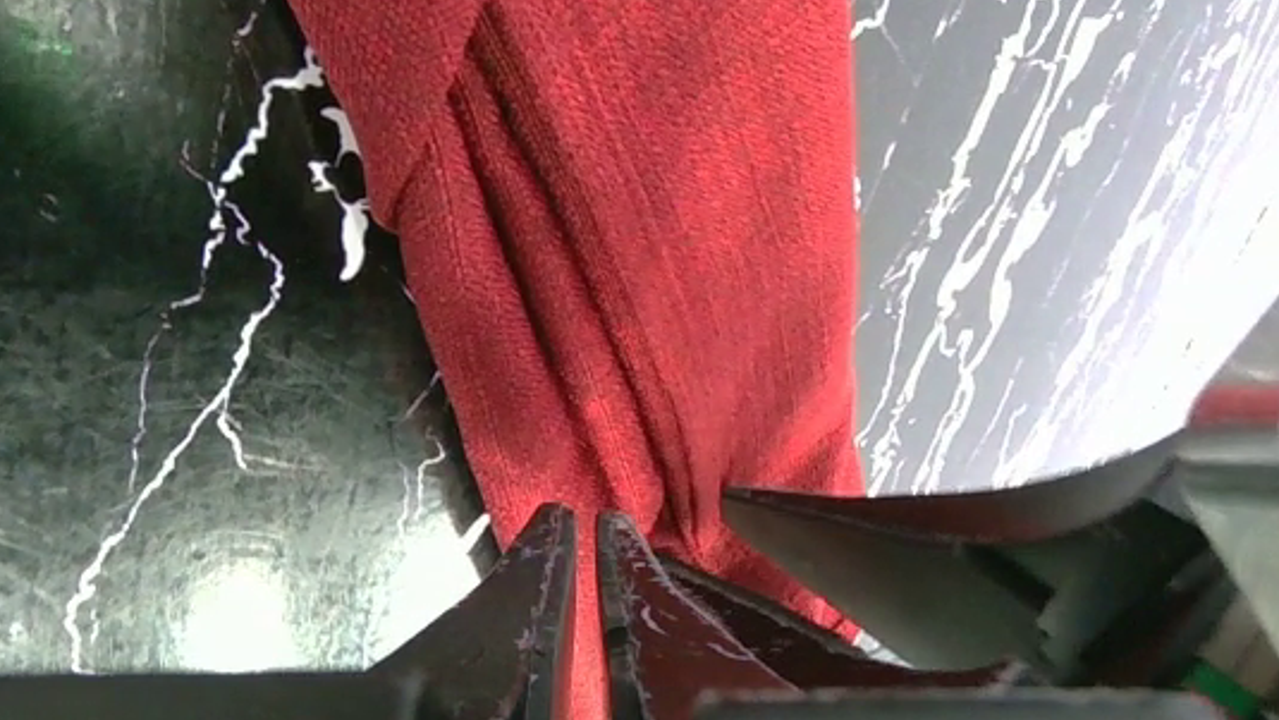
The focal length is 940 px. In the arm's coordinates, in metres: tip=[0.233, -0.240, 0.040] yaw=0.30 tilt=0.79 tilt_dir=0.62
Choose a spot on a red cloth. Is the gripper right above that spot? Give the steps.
Red cloth: at (574, 27)
Going straight down, the gripper lands at: (497, 460)
Error right in the image ≈ 0.014 m
Error up in the image ≈ 0.071 m
Image right, in the arm's axes = (cos(yaw), sin(yaw)) = (cos(0.30), sin(0.30)) = (0.955, 0.296)
Image up, in the arm's axes = (-sin(yaw), cos(yaw)) = (-0.296, 0.955)
Move = error right × image right + error up × image up = 0.014 × (0.955, 0.296) + 0.071 × (-0.296, 0.955) = (-0.008, 0.072) m
Target = tip + move = (0.233, -0.240) + (-0.008, 0.072) = (0.225, -0.168) m
Length of the move = √((-0.008)² + 0.072²) = 0.072 m
Lined up (within 0.02 m)? 0.072 ≥ 0.02, so no
